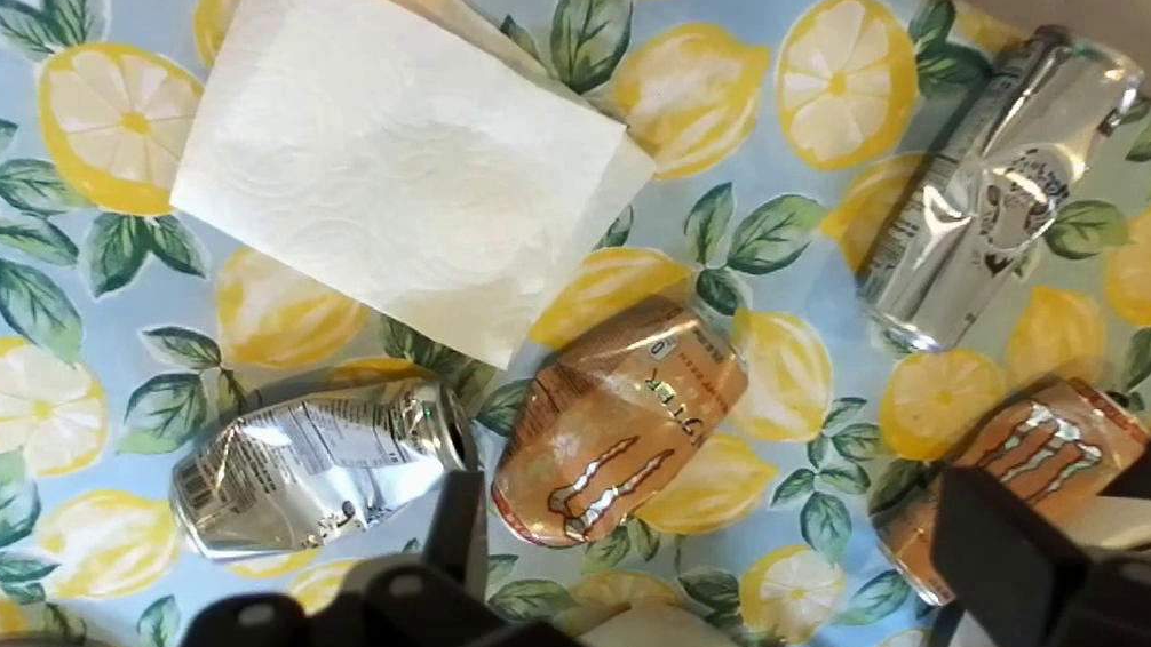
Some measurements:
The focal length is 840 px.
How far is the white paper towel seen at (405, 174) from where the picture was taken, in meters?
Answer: 0.405m
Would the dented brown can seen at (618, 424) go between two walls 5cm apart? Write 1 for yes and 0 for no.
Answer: 0
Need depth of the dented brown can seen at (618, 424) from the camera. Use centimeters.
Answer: 42.3cm
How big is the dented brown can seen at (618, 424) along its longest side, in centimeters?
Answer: 14.3cm
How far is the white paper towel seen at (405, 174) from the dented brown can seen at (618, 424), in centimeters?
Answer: 16.1cm
